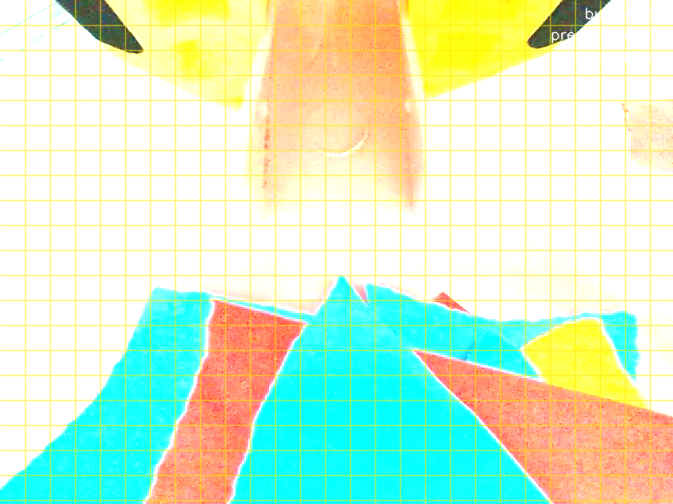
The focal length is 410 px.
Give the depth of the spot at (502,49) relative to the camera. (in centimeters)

6.7

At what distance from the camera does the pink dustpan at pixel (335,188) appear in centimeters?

6.5

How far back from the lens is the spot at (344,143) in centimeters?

6.7

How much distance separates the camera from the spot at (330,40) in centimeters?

7.3

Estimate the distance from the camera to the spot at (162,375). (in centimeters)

7.0

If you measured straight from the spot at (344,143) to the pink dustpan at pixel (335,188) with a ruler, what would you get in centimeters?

0.8

